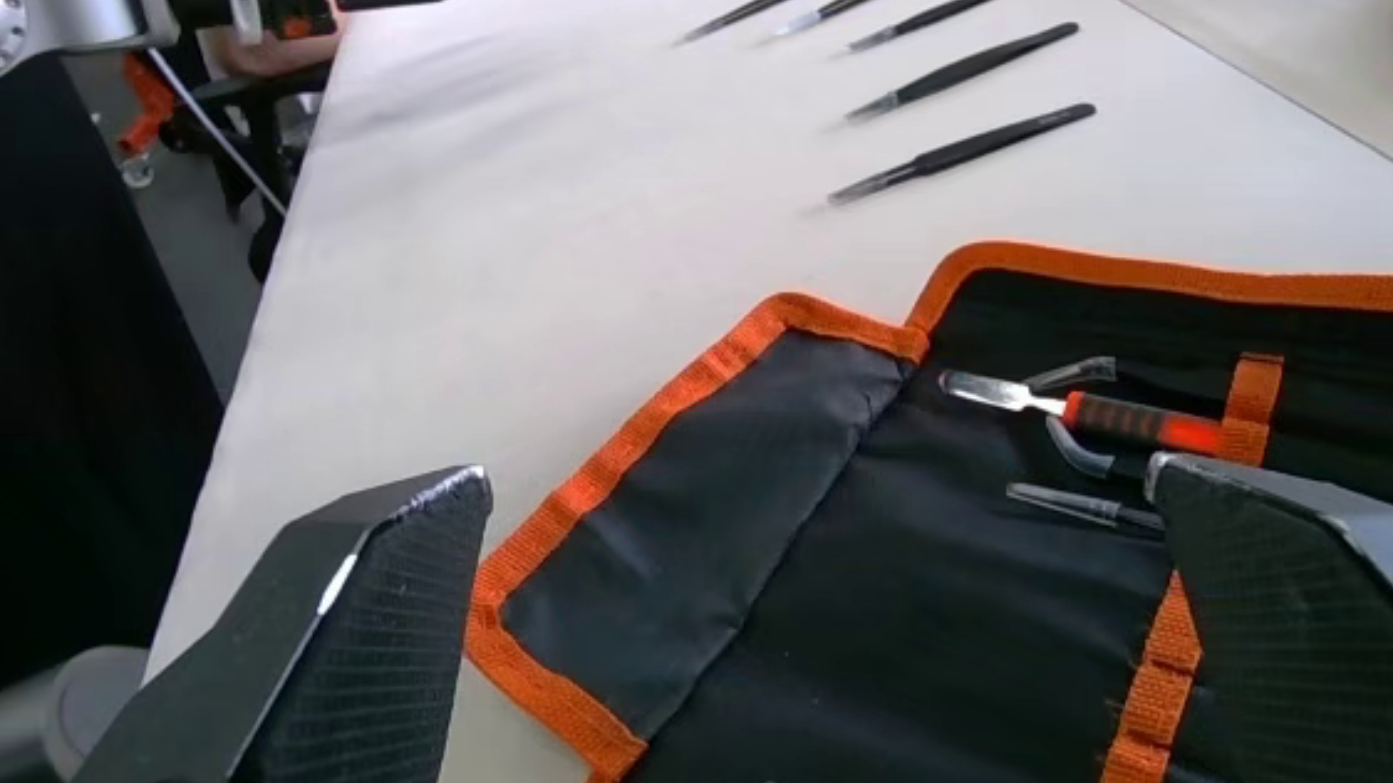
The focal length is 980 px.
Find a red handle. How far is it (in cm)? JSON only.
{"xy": [1121, 419], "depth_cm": 23.8}
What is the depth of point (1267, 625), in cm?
8.1
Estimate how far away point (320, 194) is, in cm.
45.5
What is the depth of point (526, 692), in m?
0.21
